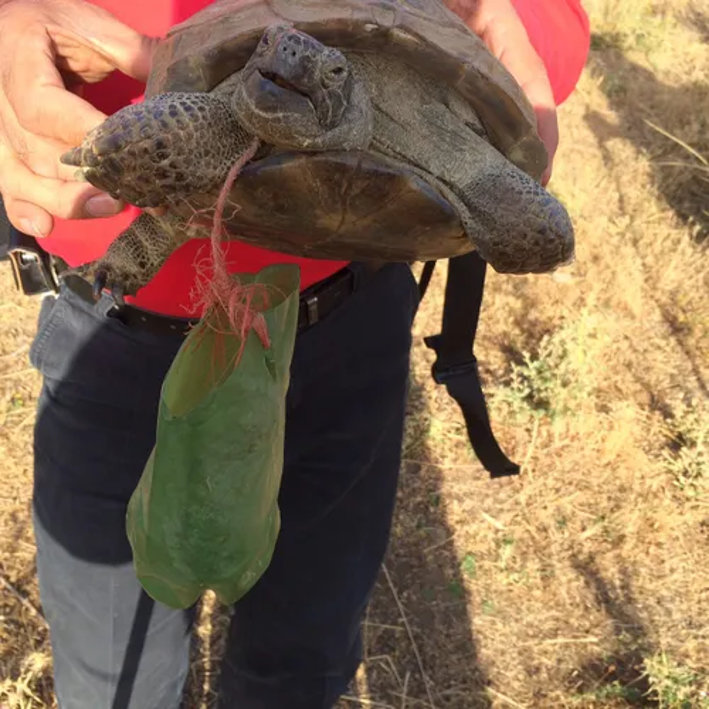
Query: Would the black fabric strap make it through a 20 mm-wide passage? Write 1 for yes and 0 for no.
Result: 0
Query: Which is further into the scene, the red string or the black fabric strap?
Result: My answer is the black fabric strap.
